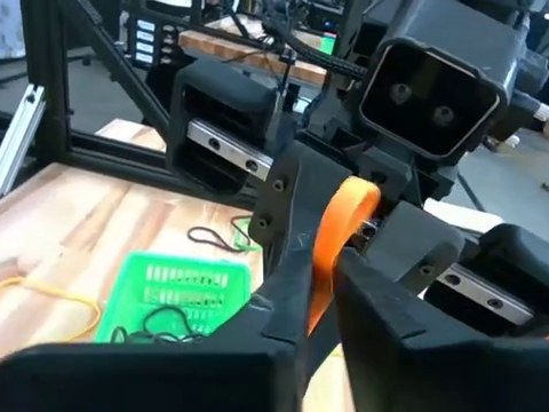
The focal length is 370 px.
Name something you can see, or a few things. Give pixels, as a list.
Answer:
- band (317,300)

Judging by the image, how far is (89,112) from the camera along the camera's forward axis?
253.0 centimetres

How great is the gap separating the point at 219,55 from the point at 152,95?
3.550ft

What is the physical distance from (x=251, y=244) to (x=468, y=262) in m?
0.35

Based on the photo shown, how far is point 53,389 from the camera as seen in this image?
35 mm

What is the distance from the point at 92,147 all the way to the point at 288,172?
510 millimetres

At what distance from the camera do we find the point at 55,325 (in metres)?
0.33

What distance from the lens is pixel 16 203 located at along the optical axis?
451 mm

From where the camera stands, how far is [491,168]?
348.5 centimetres

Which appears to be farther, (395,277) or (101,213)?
(101,213)

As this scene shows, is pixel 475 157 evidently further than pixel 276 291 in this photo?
Yes

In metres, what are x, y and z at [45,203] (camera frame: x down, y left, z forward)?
(-0.004, 0.277, 0.462)

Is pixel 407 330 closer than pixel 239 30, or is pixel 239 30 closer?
pixel 407 330

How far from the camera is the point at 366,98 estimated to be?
147mm

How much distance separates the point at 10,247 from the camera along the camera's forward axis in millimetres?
394

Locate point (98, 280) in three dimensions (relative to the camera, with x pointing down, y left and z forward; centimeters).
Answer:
(7.5, 17.7, 38.3)

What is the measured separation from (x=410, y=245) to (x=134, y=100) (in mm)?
444

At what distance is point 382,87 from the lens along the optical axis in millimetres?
141
